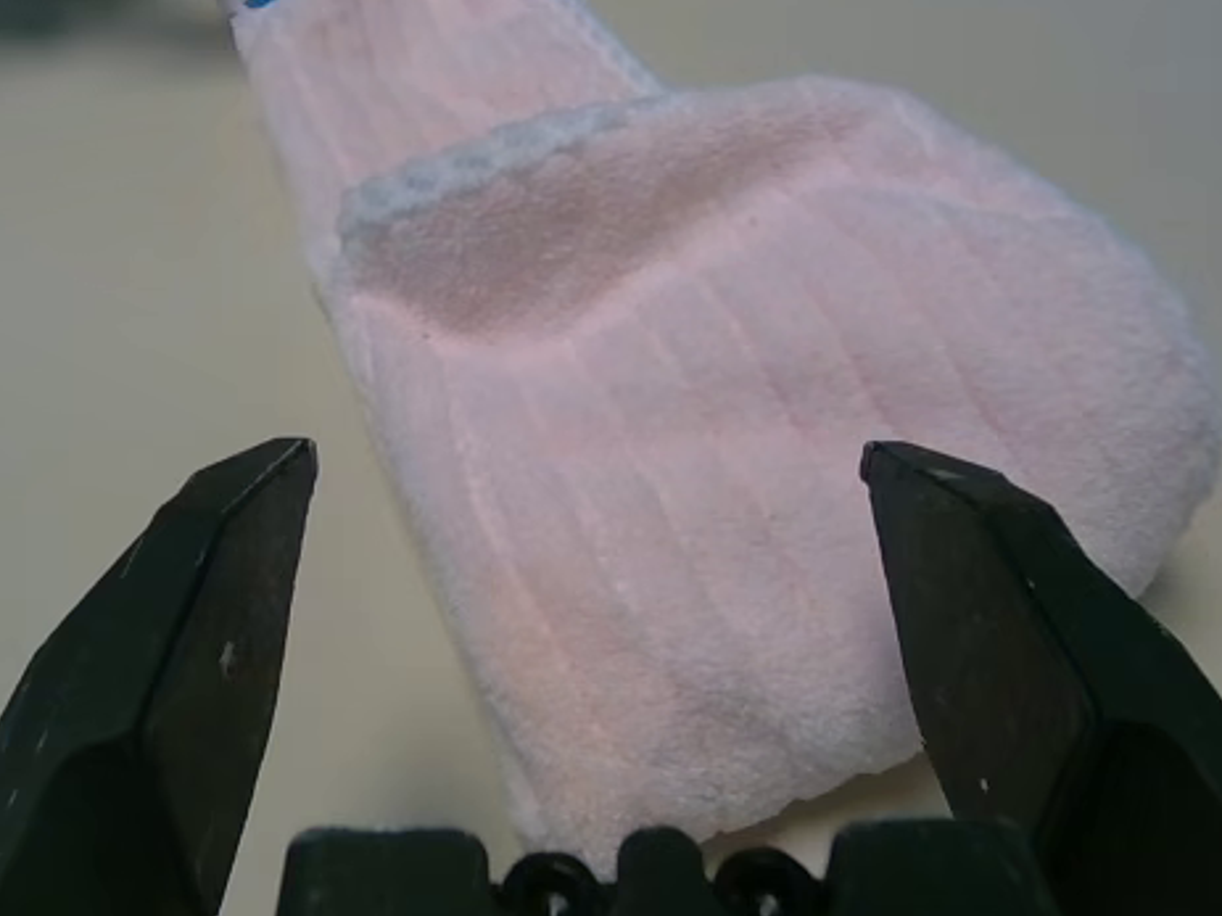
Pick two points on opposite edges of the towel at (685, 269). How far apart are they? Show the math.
Physical size ≈ 13.1 cm
Edge pixels: (363, 390), (999, 153)
Size in pixels = √((999 - 363)² + (390 - 153)²) = 679 px
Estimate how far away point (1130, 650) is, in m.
0.08
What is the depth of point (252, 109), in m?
0.30
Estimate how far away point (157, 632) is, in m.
0.08
